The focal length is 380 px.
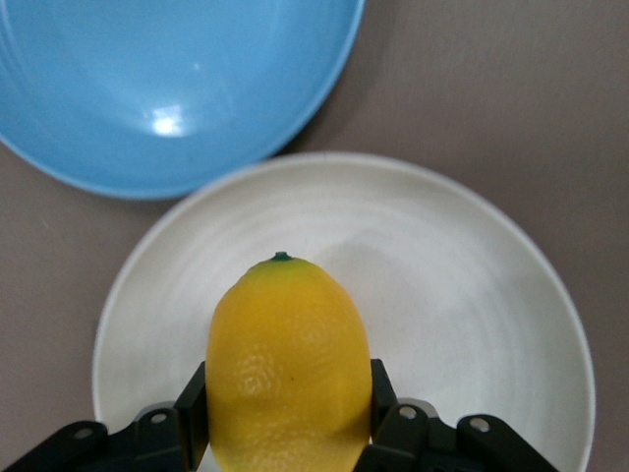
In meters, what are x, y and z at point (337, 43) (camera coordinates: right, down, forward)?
(0.009, -0.083, 0.161)

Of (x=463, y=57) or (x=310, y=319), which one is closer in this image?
(x=310, y=319)

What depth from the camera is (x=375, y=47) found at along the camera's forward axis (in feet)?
0.590

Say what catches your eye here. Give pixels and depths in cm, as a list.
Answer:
- plate [462, 295]: 17.3 cm
- lemon [289, 364]: 11.5 cm

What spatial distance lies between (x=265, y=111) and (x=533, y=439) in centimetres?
19.3

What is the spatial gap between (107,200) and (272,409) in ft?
0.491

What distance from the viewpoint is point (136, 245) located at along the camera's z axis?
0.661 feet

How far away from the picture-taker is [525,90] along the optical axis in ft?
0.578

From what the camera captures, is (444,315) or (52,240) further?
(52,240)

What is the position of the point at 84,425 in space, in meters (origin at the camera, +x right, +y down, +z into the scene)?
(-0.066, 0.053, 0.106)

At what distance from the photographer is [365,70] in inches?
7.14

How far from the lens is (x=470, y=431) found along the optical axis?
0.101 meters

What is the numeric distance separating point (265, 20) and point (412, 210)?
111 millimetres

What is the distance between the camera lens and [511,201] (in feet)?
0.601

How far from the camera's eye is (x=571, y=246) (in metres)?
0.183

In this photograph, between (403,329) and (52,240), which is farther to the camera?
(52,240)

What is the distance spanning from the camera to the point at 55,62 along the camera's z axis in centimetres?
18.1

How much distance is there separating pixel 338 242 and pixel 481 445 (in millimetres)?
100
